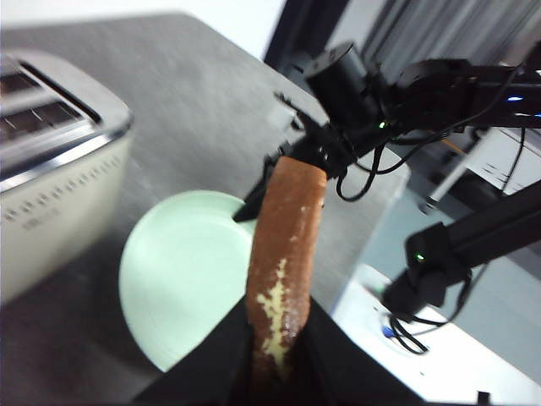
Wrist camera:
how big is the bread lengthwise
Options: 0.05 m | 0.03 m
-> 0.05 m
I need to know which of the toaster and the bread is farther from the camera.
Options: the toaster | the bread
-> the toaster
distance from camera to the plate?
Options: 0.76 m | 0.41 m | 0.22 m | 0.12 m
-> 0.41 m
